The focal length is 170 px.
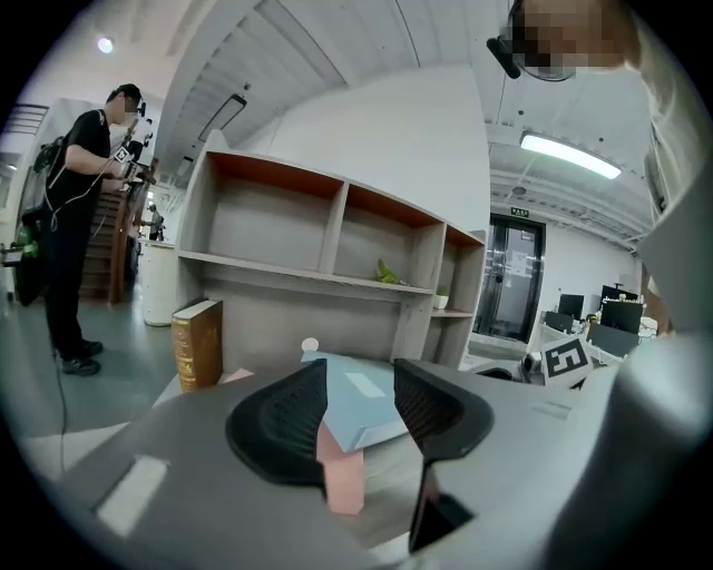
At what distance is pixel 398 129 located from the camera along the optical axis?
22.57 inches

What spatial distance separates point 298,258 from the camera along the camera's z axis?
435 millimetres

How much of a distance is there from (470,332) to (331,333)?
525mm

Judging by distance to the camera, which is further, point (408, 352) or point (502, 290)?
point (502, 290)

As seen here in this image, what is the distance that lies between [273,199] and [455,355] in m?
0.831

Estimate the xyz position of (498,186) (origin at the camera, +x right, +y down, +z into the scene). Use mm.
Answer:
(2285, -1560, 2029)

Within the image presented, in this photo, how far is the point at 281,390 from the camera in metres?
0.055

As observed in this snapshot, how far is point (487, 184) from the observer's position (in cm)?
63.4

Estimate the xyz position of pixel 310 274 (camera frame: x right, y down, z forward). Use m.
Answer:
(-0.094, -0.015, 0.324)

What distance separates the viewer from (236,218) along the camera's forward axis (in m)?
0.360

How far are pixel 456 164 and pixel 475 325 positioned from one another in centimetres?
326.0

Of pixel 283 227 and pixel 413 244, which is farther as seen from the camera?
pixel 413 244

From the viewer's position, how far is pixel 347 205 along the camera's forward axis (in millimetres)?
466

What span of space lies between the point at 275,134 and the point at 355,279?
591mm

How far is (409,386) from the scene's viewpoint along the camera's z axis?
0.252 feet

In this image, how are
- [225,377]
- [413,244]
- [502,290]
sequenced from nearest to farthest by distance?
[225,377] < [413,244] < [502,290]

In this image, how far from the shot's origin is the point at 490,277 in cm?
276.0
